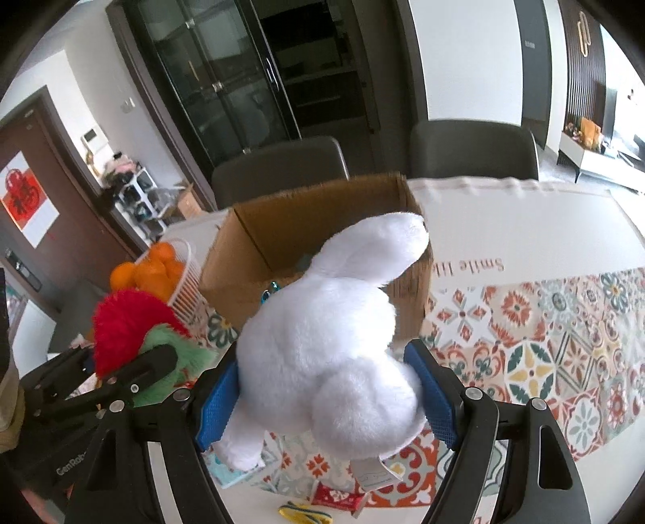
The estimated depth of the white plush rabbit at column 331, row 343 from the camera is 8.4 cm.
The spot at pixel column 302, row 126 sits 280.1 cm from the camera.
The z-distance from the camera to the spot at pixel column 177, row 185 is 148.4 cm.
